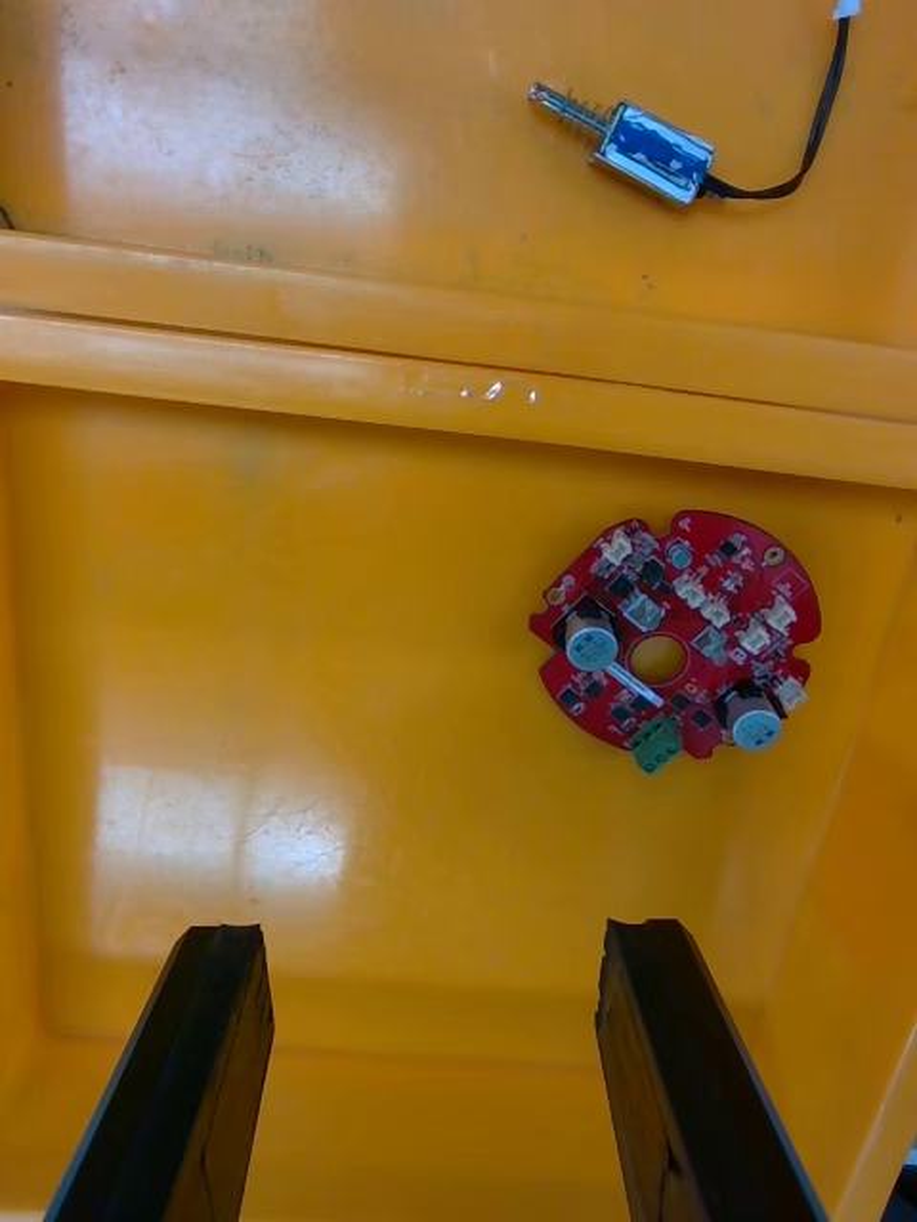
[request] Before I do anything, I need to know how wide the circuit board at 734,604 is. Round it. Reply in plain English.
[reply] Something like 0.09 m.
